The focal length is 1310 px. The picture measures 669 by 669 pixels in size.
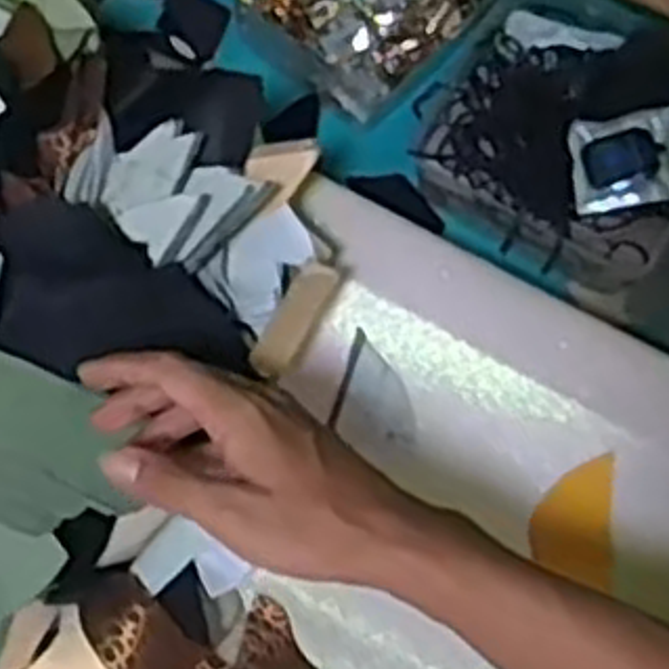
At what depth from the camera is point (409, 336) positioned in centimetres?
83.6

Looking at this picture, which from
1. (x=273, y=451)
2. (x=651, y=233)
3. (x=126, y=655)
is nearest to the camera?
(x=273, y=451)

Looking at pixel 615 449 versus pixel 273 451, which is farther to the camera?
pixel 615 449

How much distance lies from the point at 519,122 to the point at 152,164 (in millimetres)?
375

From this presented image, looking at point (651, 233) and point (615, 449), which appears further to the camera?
point (651, 233)

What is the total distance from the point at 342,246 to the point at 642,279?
275 mm

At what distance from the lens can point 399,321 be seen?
83.8 cm

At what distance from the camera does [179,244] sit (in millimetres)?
689

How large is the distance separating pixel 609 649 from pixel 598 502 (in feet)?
1.009

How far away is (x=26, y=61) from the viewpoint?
706 millimetres

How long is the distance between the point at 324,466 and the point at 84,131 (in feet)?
0.860

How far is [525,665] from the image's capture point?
519 millimetres

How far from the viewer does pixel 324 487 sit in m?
0.524

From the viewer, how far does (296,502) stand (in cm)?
51.9

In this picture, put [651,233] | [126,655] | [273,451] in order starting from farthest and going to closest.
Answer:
[651,233]
[126,655]
[273,451]

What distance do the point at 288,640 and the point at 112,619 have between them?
0.158 meters

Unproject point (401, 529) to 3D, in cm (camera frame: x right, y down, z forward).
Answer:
(2.6, 7.7, 52.0)

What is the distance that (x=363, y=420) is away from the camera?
2.671ft

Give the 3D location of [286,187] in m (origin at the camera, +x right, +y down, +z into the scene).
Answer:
(-0.027, -0.082, 0.730)

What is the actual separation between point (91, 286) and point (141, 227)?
0.050 meters

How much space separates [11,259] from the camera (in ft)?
2.172

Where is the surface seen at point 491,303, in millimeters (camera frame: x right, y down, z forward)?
(98, -20, 839)
